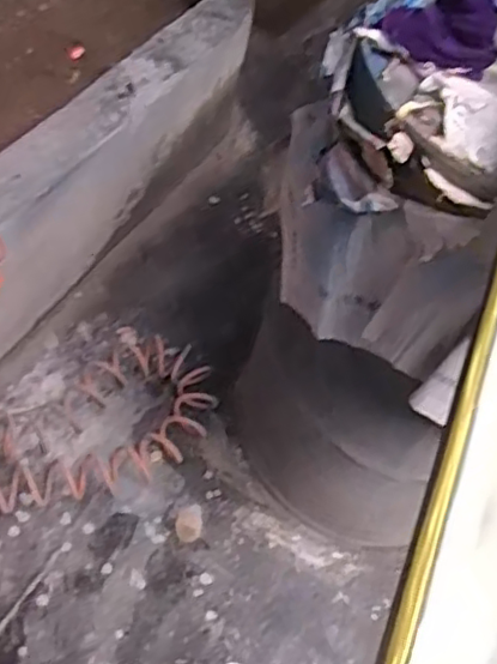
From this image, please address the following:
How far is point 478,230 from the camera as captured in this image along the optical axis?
79.1 cm

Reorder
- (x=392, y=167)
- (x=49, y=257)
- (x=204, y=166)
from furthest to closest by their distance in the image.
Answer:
1. (x=204, y=166)
2. (x=49, y=257)
3. (x=392, y=167)

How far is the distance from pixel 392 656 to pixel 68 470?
110.7cm

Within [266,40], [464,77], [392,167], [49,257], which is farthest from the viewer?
[266,40]

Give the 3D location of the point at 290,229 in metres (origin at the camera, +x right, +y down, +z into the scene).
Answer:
(0.067, -0.165, 1.160)

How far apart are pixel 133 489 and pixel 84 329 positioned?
1.315ft

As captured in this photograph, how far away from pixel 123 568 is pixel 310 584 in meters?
0.347

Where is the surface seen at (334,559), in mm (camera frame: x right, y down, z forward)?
(164, 432, 1419)

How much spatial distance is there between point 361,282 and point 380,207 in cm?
13.2

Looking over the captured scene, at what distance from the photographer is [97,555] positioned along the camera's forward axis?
1.354 meters

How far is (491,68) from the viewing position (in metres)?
0.946

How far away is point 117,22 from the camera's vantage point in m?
1.939

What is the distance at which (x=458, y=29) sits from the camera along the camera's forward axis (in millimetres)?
929

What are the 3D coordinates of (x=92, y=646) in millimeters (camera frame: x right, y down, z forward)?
(-264, 531, 1260)

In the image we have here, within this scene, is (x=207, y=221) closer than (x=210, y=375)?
No

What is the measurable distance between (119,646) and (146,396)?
1.589 ft

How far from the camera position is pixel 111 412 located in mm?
1509

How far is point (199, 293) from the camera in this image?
76.49 inches

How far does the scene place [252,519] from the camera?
1.453 meters

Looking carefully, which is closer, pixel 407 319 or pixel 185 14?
pixel 407 319

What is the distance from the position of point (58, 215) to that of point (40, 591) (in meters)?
0.709

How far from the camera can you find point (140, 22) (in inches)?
77.39

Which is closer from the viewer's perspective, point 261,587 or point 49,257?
point 261,587
